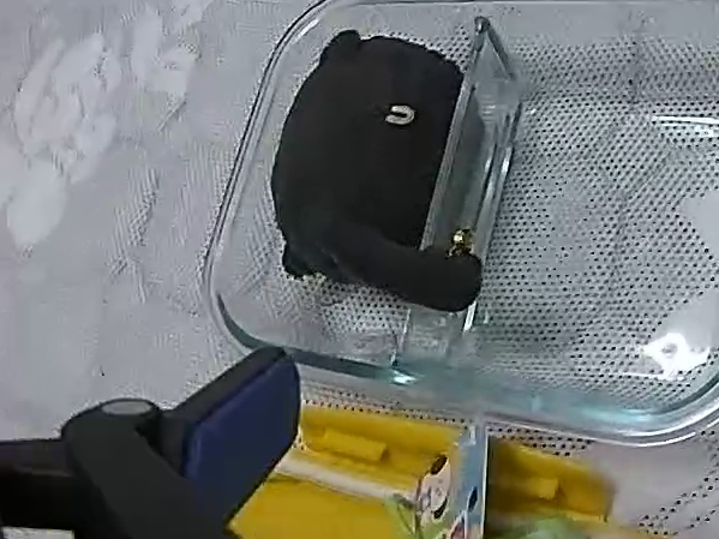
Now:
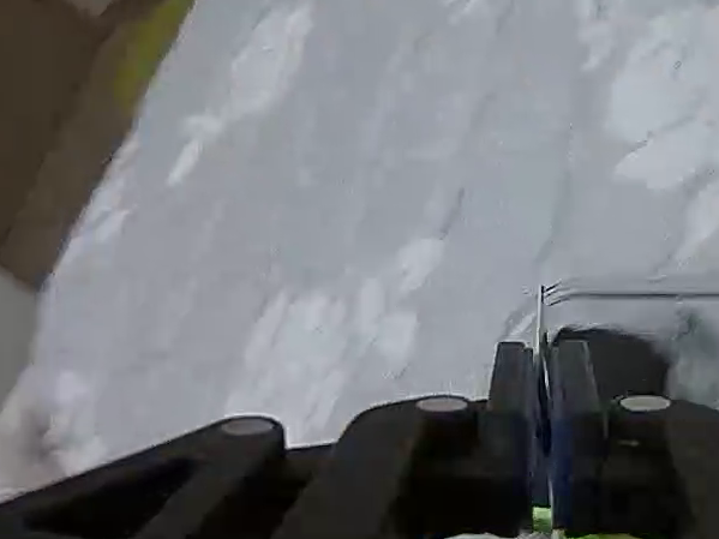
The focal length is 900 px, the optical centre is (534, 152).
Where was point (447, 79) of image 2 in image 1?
out of view
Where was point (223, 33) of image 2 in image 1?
out of view
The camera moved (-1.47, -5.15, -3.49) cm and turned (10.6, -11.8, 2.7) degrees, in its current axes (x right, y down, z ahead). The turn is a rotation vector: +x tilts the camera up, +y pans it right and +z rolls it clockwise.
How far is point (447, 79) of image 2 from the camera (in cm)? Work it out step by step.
Match in image 1: out of view, so can't triangulate
Depth ≈ 57.9 cm
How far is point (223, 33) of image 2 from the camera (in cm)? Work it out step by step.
Match in image 1: out of view, so can't triangulate
Depth ≈ 78.8 cm
